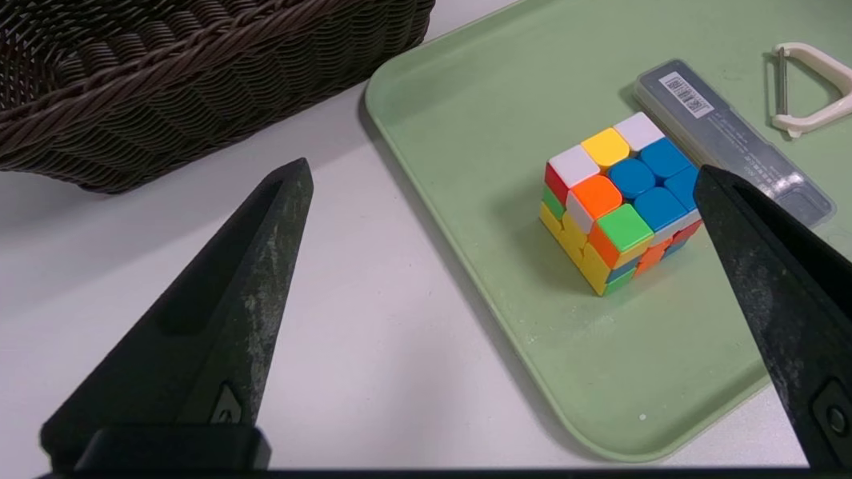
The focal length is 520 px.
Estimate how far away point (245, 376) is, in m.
0.081
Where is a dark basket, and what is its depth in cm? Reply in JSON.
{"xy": [165, 21], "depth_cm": 37.2}
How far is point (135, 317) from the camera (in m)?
0.274
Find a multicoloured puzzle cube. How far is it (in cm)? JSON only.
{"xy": [620, 217], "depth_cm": 21.9}
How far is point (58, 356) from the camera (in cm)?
26.6
